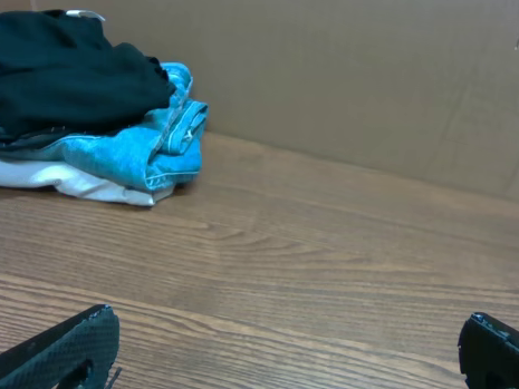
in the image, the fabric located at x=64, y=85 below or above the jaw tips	above
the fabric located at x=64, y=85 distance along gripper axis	0.291 metres
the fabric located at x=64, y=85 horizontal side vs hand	left
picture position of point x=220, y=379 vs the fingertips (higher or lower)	lower
